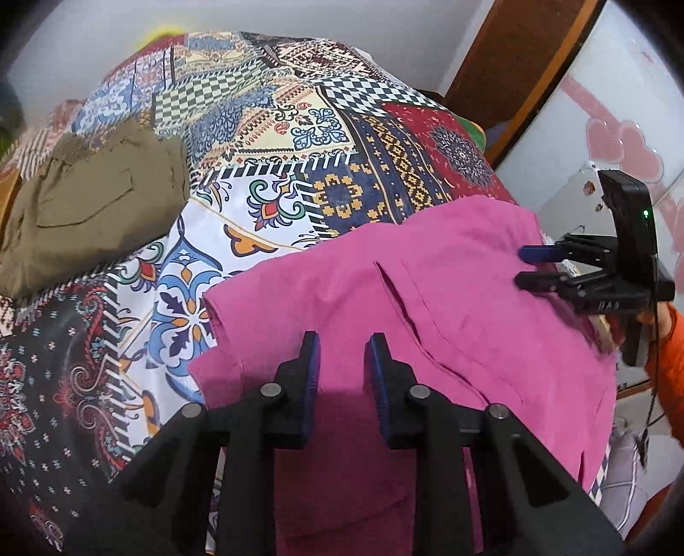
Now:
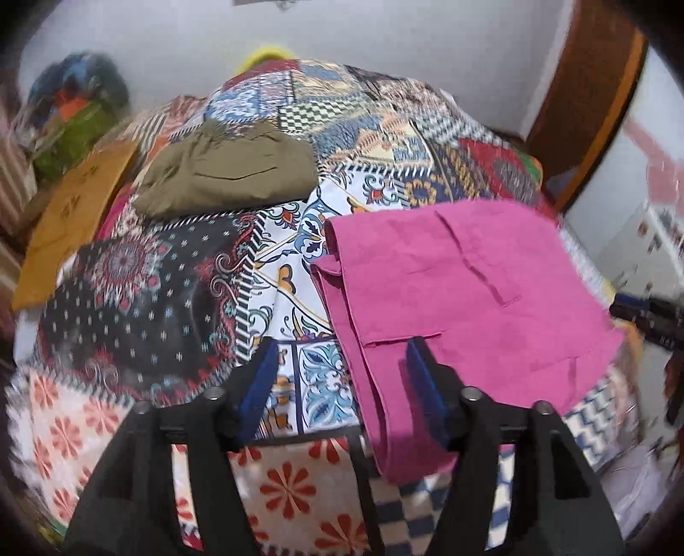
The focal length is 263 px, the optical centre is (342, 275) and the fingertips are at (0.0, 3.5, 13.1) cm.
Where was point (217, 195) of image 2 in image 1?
[61, 258]
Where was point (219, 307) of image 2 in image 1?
[101, 444]
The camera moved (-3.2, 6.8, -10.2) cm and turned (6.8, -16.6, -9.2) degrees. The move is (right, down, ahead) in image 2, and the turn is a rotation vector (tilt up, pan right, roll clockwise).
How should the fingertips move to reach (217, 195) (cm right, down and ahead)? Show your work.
Same point in image 1: (61, 258)
Lens distortion: too large to triangulate
Depth by eye ≈ 28.5 cm
Right of the camera ≈ -15.3 cm
Down from the camera ≈ -9.8 cm
Offset = (right, down, depth) − fingertips = (-15.3, -9.8, 28.5) − (0.0, 3.5, 13.1) = (-15.3, -13.3, 15.4) cm
Is that point where the fingertips would close? no
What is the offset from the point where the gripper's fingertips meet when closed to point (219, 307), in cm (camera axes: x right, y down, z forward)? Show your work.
Same point in image 1: (101, 444)
Lens distortion: too large to triangulate
Depth by eye ≈ 21.6 cm
Right of the camera ≈ -11.0 cm
Down from the camera ≈ 2.9 cm
Offset = (right, down, depth) − fingertips = (-11.0, 2.9, 21.6) − (0.0, 3.5, 13.1) = (-11.0, -0.6, 8.5) cm
Is that point where the fingertips would close? no
